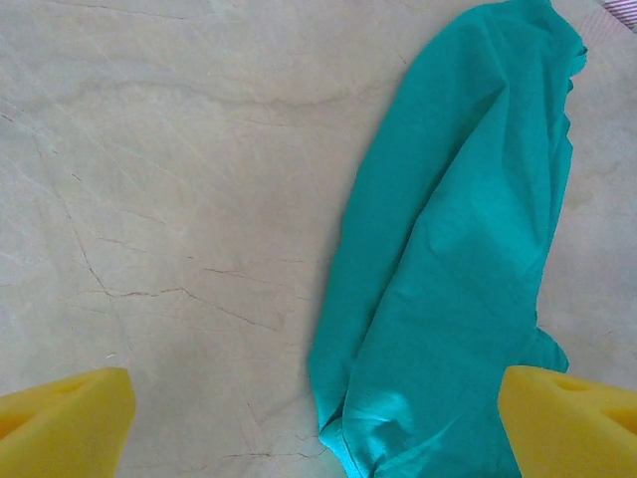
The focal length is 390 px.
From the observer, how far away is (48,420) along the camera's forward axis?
0.066 metres

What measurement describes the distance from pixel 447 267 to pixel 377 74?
0.160 m

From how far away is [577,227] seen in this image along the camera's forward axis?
407 mm

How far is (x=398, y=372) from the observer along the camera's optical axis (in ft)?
0.756

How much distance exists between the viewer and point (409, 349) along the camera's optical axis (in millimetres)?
238

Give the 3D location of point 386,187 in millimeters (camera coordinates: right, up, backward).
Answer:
(51, 37, -272)

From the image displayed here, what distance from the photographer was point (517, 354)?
10.94 inches

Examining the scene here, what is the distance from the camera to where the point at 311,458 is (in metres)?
0.223

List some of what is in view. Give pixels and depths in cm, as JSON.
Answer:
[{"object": "shirt", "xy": [458, 239], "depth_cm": 27.4}]

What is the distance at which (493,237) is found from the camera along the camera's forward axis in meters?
0.285

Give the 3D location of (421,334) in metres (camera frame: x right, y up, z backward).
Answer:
(0.068, -0.059, -0.245)

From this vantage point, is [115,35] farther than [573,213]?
No

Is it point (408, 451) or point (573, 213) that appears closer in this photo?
point (408, 451)

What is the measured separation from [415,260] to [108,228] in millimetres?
183

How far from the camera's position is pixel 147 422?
7.39 inches

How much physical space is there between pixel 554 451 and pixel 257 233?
184 mm

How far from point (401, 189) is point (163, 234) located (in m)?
0.160

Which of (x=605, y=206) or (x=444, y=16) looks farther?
(x=605, y=206)
